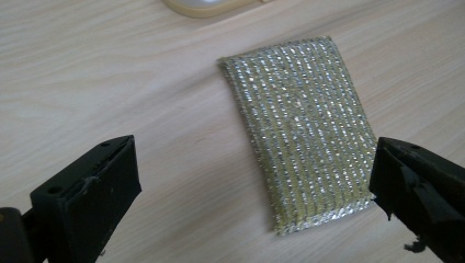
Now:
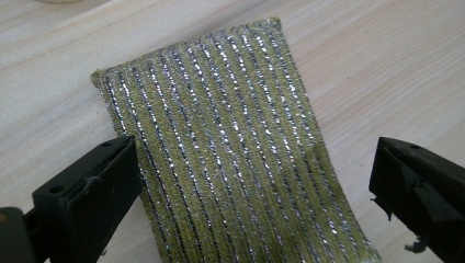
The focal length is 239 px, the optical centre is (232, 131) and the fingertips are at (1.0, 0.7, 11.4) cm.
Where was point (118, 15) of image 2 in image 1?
[232, 27]
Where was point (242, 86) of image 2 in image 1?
[314, 70]
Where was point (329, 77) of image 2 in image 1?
[361, 75]
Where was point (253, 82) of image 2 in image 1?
[320, 69]
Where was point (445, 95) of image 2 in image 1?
[439, 94]
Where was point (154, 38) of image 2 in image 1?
[252, 42]
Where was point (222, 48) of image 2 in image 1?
[300, 49]
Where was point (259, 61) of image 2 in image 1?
[323, 58]
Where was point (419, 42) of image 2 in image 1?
[419, 59]
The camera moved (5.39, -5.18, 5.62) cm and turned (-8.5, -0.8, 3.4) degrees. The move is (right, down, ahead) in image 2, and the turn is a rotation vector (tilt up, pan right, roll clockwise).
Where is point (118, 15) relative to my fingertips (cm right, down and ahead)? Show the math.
Match in image 1: (232, 27)
Lens distortion: small
Without the rotation = (232, 27) rotated by (8.5, 0.8, -3.4) degrees = (228, -18)
Parallax in x = 228 - 118 = 110 px
Pixels from centre = 228 - 232 = -4 px
Depth = (focal length · move right - pixels from centre · move ahead) / parallax = (239 · 5.39 - (-4) · 5.62) / 110 = (1288.21 - (-22.48)) / 110 = 1310.69 / 110 = 11.9 cm
Right of the camera = (x - centre x) · depth / focal length = (118 - 232) · 11.9 / 239 = -5.7 cm
Down from the camera = (y - centre y) · depth / focal length = (15 - 131) · 11.9 / 239 = -5.8 cm
From the fingertips = (right, down, depth) - fingertips = (-5.7, -5.8, 11.9) - (1.0, 0.7, 11.4) = (-6.7, -6.5, 0.5) cm
Is that point where the fingertips would close? no
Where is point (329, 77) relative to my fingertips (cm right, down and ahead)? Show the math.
Match in image 1: (361, 75)
Lens distortion: small
Without the rotation = (361, 75) rotated by (8.5, 0.8, -3.4) degrees = (367, 27)
Parallax in y = 27 - 77 = -50 px
Pixels from centre = 27 - 131 = -104 px
Depth = (focal length · move down - pixels from centre · move ahead) / parallax = (239 · (-5.18) - (-104) · 5.62) / (-50) = (-1238.02 - (-584.48)) / (-50) = -653.54 / (-50) = 13.1 cm
Right of the camera = (x - centre x) · depth / focal length = (329 - 232) · 13.1 / 239 = 5.3 cm
Down from the camera = (y - centre y) · depth / focal length = (77 - 131) · 13.1 / 239 = -3.0 cm
From the fingertips = (right, down, depth) - fingertips = (5.3, -3.0, 13.1) - (1.0, 0.7, 11.4) = (4.3, -3.7, 1.7) cm
Is that point where the fingertips would close? no
